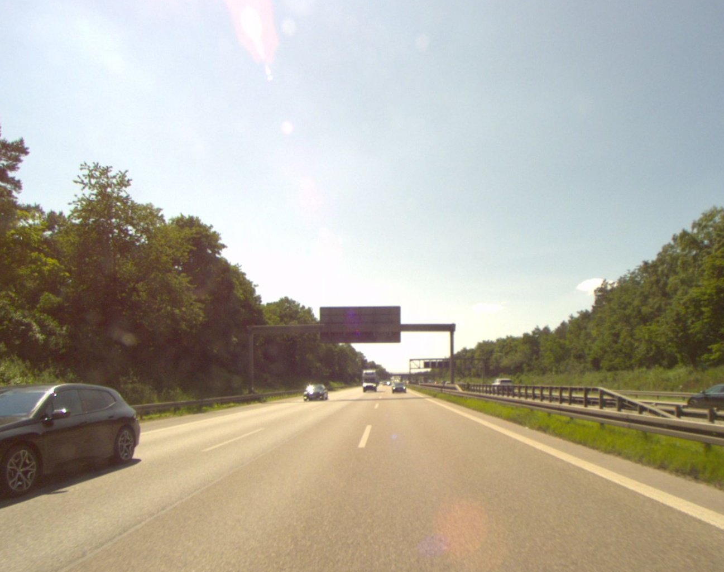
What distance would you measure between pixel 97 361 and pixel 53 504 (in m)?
29.3

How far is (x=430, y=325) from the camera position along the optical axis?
157ft

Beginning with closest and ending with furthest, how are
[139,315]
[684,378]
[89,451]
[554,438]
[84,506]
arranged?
[84,506] < [89,451] < [554,438] < [139,315] < [684,378]

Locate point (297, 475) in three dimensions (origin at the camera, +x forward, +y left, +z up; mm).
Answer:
(8836, 1184, -3445)

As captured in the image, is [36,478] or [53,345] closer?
[36,478]

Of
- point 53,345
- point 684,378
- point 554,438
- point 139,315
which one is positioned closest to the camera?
point 554,438

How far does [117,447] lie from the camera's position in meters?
9.88

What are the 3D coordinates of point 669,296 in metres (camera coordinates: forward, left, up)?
(63.27, -38.39, -1.52)

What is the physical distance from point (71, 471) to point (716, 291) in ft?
167

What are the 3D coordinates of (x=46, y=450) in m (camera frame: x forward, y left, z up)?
(7.87, 5.01, -2.62)

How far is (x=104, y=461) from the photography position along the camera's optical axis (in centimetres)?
929

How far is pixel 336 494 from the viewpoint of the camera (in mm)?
7104

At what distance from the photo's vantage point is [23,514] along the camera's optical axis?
21.7 ft

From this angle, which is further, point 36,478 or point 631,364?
point 631,364

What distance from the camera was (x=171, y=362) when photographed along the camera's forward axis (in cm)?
4559

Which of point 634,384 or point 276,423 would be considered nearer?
point 276,423

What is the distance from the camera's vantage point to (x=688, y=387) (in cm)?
4502

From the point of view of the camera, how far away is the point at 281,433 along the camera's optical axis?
16.4 metres

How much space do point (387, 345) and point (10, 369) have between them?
3390cm

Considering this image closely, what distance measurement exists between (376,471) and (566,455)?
13.4 ft

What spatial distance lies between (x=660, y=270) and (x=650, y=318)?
618cm

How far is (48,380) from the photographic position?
84.5 feet

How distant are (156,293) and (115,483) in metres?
31.0
